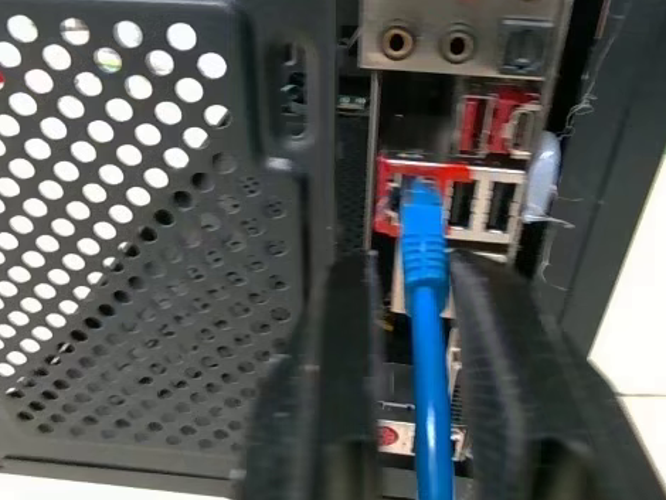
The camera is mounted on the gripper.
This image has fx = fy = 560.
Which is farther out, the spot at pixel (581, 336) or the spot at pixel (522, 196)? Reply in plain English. The spot at pixel (581, 336).
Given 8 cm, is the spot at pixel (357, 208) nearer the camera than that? no
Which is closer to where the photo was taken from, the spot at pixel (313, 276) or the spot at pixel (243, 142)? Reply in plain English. The closer one is the spot at pixel (243, 142).
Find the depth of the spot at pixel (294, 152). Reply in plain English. I'd estimate 12.3 cm.
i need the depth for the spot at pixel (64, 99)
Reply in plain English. Estimated at 11.9 cm.
